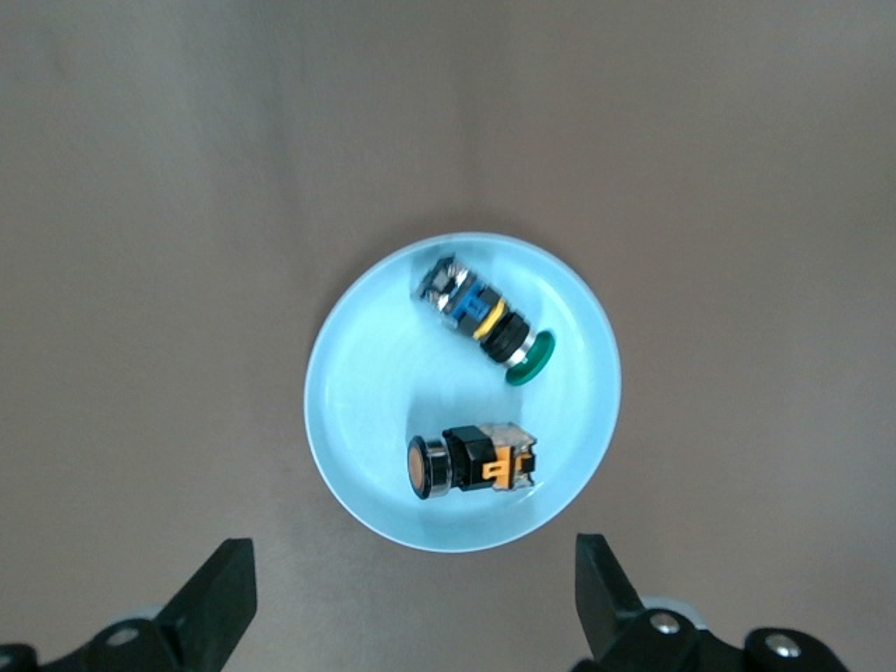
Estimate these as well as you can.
forward gap from the gripper tips along the gripper's axis to the orange switch at x=473, y=465	125 millimetres.
the orange switch at x=473, y=465 left/right from fingers	21 millimetres right.
forward reach from the jaw tips to the plate at x=367, y=405	147 millimetres.
